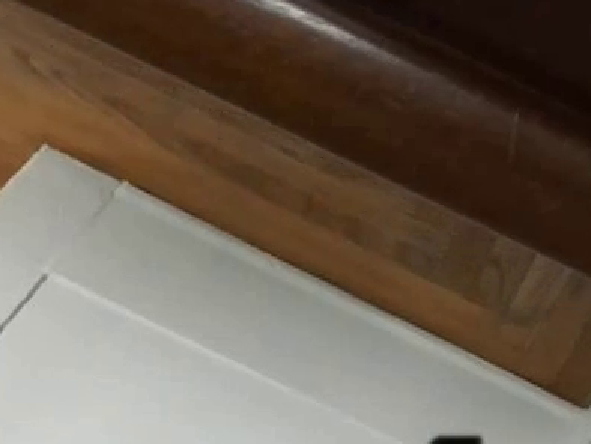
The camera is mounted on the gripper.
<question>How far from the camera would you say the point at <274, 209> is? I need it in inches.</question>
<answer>61.3</answer>
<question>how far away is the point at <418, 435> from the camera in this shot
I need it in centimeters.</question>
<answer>146.9</answer>
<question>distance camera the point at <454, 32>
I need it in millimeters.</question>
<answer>313</answer>
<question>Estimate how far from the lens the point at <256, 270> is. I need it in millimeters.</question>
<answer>1611</answer>
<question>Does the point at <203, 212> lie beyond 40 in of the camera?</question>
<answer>Yes</answer>
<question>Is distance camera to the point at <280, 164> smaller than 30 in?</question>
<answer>No</answer>
